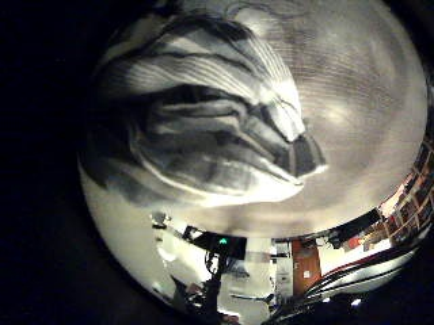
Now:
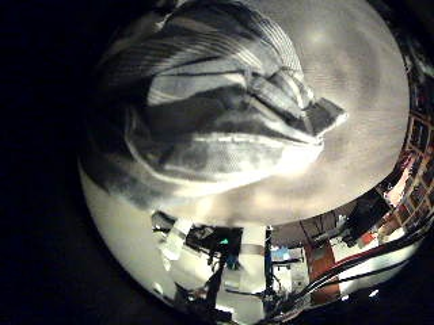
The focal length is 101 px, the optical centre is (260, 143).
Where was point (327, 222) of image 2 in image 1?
hidden
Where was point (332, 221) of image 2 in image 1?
hidden
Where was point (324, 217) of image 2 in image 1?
hidden
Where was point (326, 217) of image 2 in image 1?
hidden
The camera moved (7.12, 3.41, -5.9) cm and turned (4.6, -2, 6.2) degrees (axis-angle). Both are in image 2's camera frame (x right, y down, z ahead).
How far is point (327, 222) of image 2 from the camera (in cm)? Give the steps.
Match in image 1: hidden, so can't triangulate
Estimated depth ≈ 160.7 cm
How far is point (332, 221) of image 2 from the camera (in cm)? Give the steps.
Match in image 1: hidden, so can't triangulate
Estimated depth ≈ 158.9 cm
